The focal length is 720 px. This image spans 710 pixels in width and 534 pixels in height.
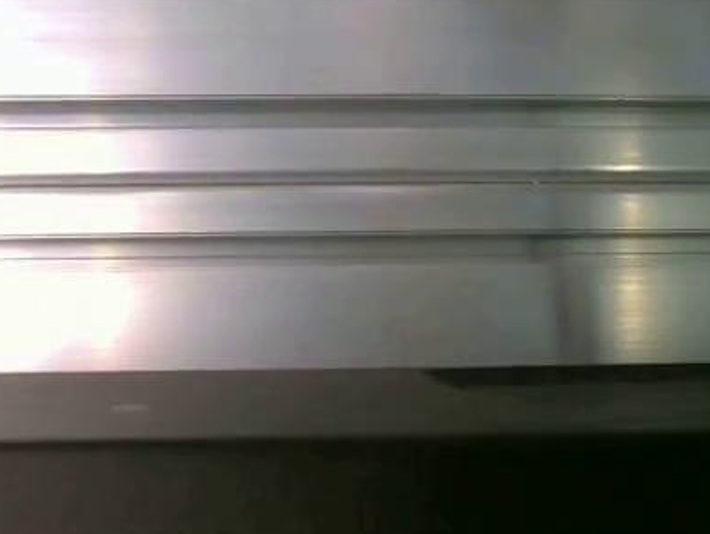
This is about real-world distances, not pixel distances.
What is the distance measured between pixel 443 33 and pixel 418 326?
86 mm

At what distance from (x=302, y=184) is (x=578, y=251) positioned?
0.085 meters

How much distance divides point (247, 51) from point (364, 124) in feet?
0.129

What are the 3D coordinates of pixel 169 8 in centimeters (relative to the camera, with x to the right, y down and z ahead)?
(-5.3, -7.4, 21.9)

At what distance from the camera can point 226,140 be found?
216mm

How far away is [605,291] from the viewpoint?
0.702ft

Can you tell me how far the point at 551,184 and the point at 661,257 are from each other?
0.041m

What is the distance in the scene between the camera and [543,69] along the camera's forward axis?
0.704ft

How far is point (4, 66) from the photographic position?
0.218 meters

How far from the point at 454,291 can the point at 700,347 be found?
3.09 inches

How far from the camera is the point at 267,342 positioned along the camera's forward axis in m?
0.215

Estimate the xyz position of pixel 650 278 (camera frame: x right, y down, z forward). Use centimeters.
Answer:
(9.0, 0.3, 21.4)

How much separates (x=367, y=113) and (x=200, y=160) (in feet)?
0.165

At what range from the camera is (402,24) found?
21.7 cm

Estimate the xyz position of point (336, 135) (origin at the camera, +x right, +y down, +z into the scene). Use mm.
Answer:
(-5, -38, 215)

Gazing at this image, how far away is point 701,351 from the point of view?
214 millimetres

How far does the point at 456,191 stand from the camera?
0.702ft

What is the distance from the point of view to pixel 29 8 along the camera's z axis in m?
0.220
